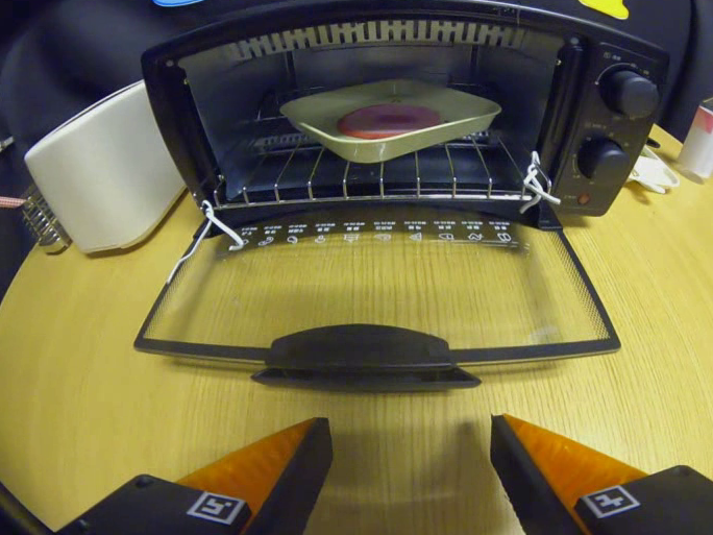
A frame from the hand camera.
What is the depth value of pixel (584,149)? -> Around 18.1 centimeters.
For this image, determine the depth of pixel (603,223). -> Around 24.9 centimeters.
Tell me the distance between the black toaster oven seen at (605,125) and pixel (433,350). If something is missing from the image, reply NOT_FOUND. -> Around 19.8 centimeters.
